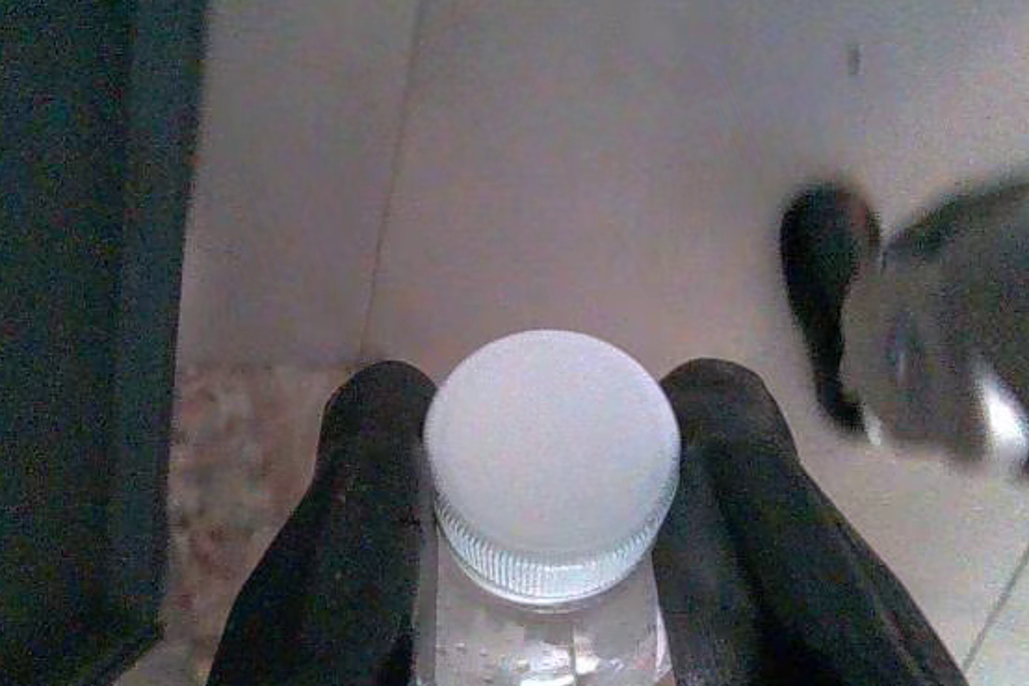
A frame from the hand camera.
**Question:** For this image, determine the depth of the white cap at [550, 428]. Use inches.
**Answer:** about 3.2 in

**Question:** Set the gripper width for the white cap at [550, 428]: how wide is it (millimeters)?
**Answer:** about 25 mm

